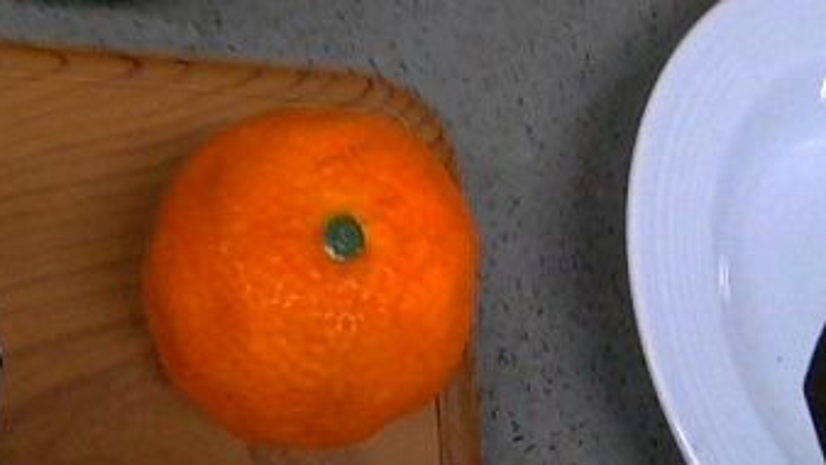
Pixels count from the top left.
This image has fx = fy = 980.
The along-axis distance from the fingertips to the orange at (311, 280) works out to 0.069 m.
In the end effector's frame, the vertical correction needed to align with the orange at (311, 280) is 0.042 m down.
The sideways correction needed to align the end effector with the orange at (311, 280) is 0.009 m to the left.
